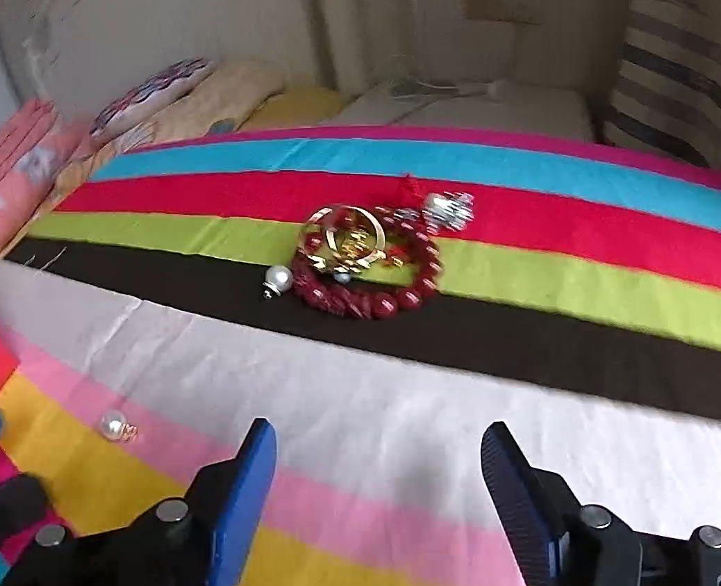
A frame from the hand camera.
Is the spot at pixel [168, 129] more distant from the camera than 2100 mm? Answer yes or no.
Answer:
No.
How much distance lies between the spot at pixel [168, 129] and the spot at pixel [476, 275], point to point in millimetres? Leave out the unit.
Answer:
888
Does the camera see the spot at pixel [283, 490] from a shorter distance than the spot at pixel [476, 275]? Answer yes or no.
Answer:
Yes.
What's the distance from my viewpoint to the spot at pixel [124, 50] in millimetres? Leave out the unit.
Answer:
1180
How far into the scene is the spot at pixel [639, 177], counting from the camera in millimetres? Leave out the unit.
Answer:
273
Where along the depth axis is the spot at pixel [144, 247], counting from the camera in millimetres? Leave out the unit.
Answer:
301
